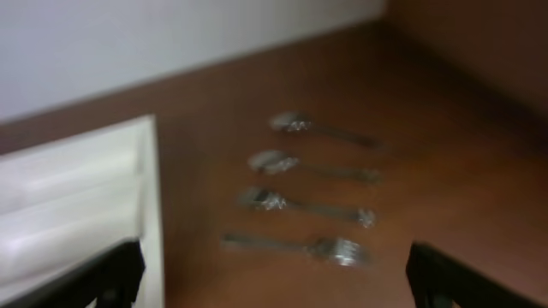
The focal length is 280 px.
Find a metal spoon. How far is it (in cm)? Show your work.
Pixel: (272, 162)
Edge pixels: (248, 160), (377, 171)
Size in pixels = √((377 − 248)² + (171 − 160)²) = 129 px
True size ≈ 19.2 cm
Depth = focal length × true size ÷ size in pixels = 280 × 19.2 ÷ 129 = 41.7 cm
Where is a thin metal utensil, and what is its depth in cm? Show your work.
Pixel: (261, 199)
Edge pixels: (240, 195), (375, 221)
Size in pixels = √((375 − 240)² + (221 − 195)²) = 137 px
True size ≈ 18.1 cm
Depth = focal length × true size ÷ size in pixels = 280 × 18.1 ÷ 137 = 37.0 cm
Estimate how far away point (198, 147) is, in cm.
46.5
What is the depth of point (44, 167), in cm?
42.8
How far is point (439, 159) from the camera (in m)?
0.399
